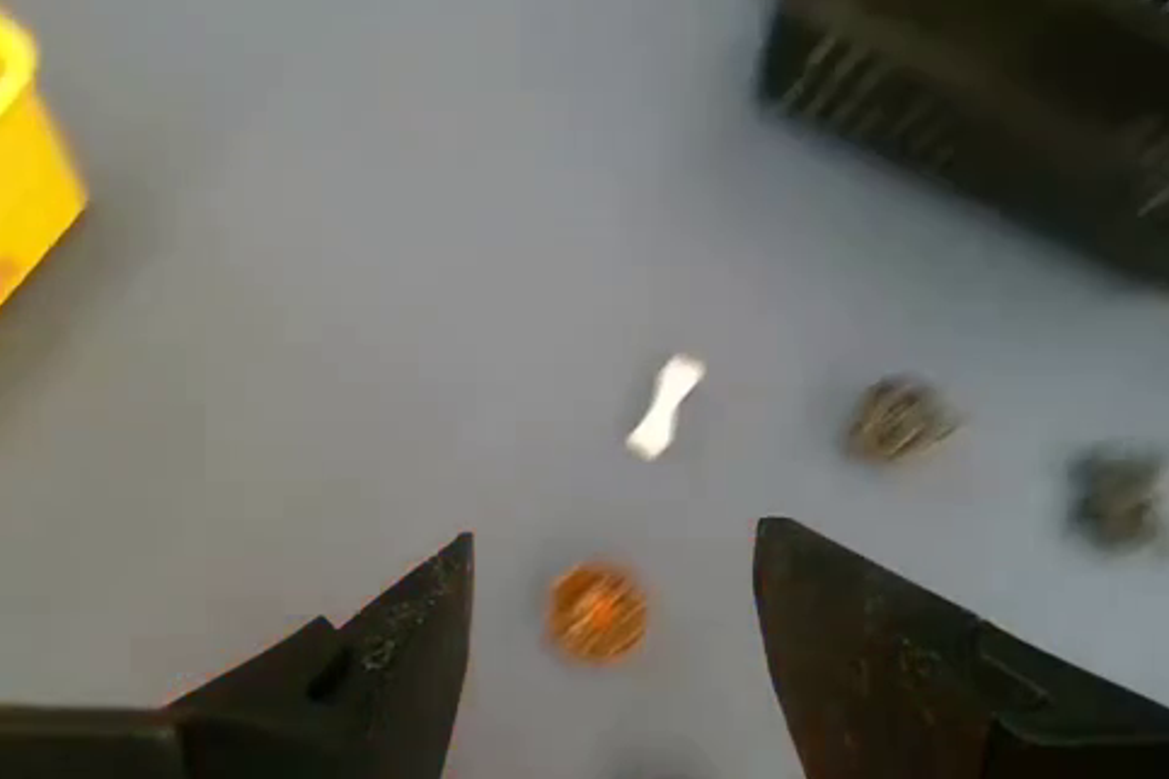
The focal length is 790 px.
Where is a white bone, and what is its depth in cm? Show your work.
Pixel: (664, 410)
Edge pixels: (641, 455), (688, 357)
Size in the image = √((688 - 641)² + (455 - 357)²) = 109 px
True size ≈ 2.8 cm
Distance = focal length · true size / size in the image = 790 · 2.8 / 109 = 20.3 cm
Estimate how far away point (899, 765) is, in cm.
7.0
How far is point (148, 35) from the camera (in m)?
0.217
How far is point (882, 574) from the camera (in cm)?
8.6
